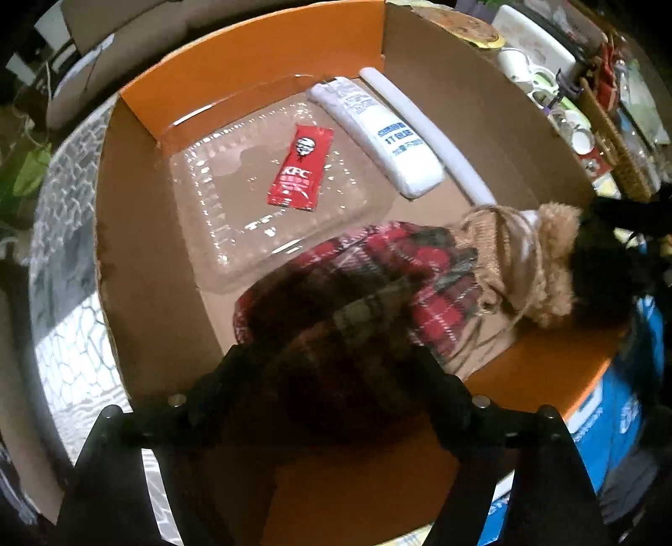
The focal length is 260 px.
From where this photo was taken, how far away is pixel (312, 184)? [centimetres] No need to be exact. That's 17 centimetres.
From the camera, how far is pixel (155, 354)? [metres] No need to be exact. Its depth is about 0.10 metres.
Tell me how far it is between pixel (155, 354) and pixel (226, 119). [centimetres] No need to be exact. Approximately 20 centimetres.
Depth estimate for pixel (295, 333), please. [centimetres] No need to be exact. Around 11 centimetres.
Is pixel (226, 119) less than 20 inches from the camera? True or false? true
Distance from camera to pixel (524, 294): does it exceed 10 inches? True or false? false
